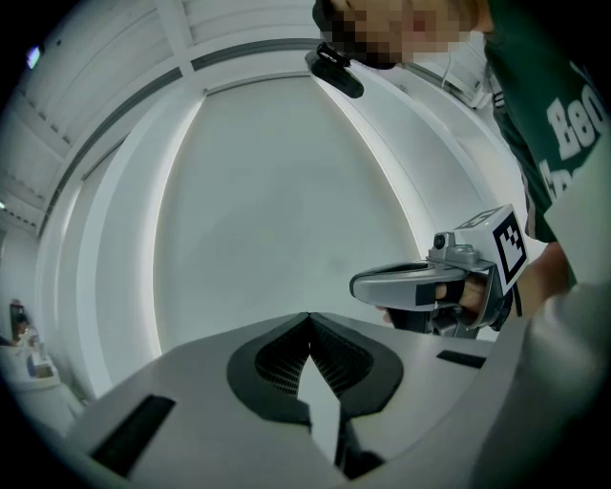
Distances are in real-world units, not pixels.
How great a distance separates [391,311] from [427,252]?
0.280 meters

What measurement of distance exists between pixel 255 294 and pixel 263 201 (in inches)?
9.18

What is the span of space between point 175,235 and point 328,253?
1.413ft

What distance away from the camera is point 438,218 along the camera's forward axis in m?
0.259

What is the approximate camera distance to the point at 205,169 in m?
0.388

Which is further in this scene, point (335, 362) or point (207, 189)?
point (207, 189)

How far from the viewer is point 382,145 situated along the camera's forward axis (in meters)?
0.368

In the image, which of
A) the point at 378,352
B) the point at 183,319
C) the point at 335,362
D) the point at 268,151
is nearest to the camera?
the point at 378,352

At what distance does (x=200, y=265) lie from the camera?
31.2 cm

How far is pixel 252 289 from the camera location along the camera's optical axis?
0.303m

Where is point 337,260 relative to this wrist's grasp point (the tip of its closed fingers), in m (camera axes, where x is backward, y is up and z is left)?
(-0.215, 0.018, -0.062)

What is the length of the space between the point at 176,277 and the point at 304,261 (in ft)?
1.130

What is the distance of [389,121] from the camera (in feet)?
1.009

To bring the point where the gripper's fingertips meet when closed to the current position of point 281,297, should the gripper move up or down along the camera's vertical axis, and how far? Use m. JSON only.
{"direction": "down", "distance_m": 0.062}

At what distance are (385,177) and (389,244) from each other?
21.9cm

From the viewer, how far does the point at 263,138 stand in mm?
427

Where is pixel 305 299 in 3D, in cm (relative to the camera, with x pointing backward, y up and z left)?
(-30.2, -12.0, 0.4)

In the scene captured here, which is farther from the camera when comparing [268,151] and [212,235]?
[268,151]

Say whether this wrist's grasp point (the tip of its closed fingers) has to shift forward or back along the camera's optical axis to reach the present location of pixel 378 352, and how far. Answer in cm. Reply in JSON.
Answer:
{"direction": "back", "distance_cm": 5.6}

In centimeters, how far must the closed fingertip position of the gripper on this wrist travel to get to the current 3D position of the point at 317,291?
20.4

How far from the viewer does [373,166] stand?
400 millimetres

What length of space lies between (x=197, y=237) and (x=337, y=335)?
16.03 inches

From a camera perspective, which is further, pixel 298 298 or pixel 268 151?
pixel 268 151

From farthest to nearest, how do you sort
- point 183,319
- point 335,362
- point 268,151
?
point 268,151 → point 183,319 → point 335,362

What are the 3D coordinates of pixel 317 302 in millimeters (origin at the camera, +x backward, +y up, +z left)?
(-301, -126, -23)

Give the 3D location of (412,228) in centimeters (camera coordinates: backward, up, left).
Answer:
(-34.1, 4.4, -29.0)

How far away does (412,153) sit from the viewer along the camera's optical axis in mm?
278
